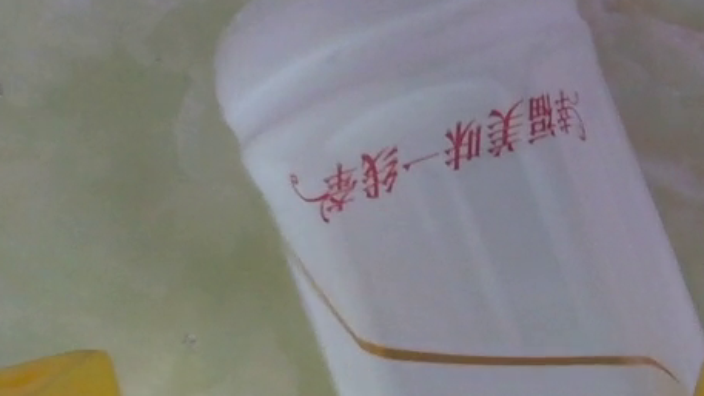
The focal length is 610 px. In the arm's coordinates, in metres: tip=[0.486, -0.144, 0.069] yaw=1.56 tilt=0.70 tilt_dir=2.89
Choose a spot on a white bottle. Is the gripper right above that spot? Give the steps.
White bottle: pixel (419, 111)
Spot straight below the gripper: (404, 347)
Gap right in the picture ≈ 0.000 m
Gap up in the picture ≈ 0.035 m
Picture right, in the arm's axes = (cos(yaw), sin(yaw)) = (cos(1.56), sin(1.56)) = (0.011, 1.000)
Picture up, in the arm's axes = (-sin(yaw), cos(yaw)) = (-1.000, 0.011)
Move = gap right * picture right + gap up * picture up = 0.000 * (0.011, 1.000) + 0.035 * (-1.000, 0.011) = (-0.035, 0.000) m
Target = tip + move = (0.486, -0.144) + (-0.035, 0.000) = (0.451, -0.144) m
Distance to move = sqrt((-0.035)^2 + 0.000^2) = 0.035 m
Lined up (within 0.02 m)? 0.035 >= 0.02, so no
